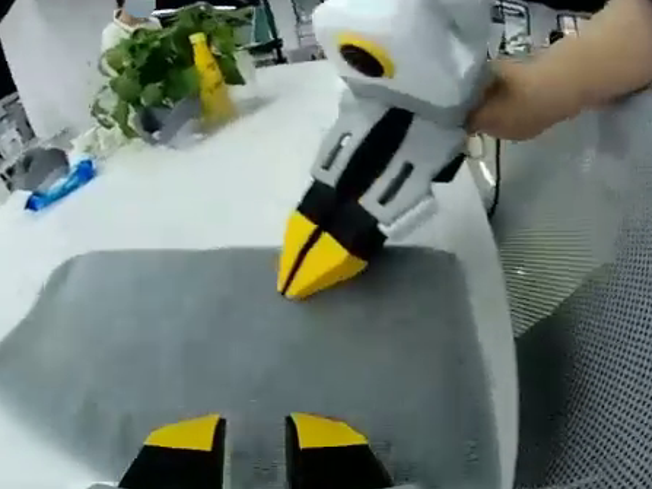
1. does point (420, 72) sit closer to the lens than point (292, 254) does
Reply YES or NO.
YES
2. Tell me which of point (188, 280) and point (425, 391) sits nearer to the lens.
point (425, 391)
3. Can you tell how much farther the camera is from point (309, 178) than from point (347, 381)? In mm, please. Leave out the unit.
193
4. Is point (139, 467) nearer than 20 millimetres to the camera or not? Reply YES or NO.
NO
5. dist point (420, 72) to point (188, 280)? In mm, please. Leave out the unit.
207
